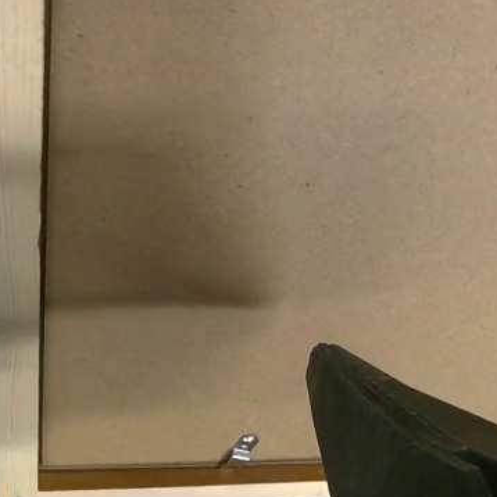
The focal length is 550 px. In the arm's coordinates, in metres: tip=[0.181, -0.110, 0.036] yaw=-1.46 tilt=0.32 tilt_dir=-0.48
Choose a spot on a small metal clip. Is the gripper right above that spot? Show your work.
Small metal clip: at (238, 456)
Spot straight below the gripper: (140, 306)
Error right in the image ≈ 0.034 m
Error up in the image ≈ -0.074 m
Image right, in the arm's axes = (cos(yaw), sin(yaw)) = (cos(-1.46), sin(-1.46)) = (0.111, -0.994)
Image up, in the arm's axes = (-sin(yaw), cos(yaw)) = (0.994, 0.111)
Move = error right * image right + error up * image up = 0.034 * (0.111, -0.994) + (-0.074) * (0.994, 0.111) = (-0.070, -0.042) m
Target = tip + move = (0.181, -0.110) + (-0.070, -0.042) = (0.111, -0.152) m
Distance to move = sqrt((-0.070)^2 + (-0.042)^2) = 0.082 m
Lined up (within 0.02 m)? 0.082 >= 0.02, so no
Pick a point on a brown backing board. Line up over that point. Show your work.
Brown backing board: at (349, 150)
Spot straight below the gripper: (140, 306)
Error right in the image ≈ 0.060 m
Error up in the image ≈ 0.046 m
Image right, in the arm's axes = (cos(yaw), sin(yaw)) = (cos(-1.46), sin(-1.46)) = (0.111, -0.994)
Image up, in the arm's axes = (-sin(yaw), cos(yaw)) = (0.994, 0.111)
Move = error right * image right + error up * image up = 0.060 * (0.111, -0.994) + 0.046 * (0.994, 0.111) = (0.052, -0.055) m
Target = tip + move = (0.181, -0.110) + (0.052, -0.055) = (0.233, -0.165) m
Distance to move = sqrt(0.052^2 + (-0.055)^2) = 0.076 m
Lined up already (within 0.02 m)? 0.076 >= 0.02, so no
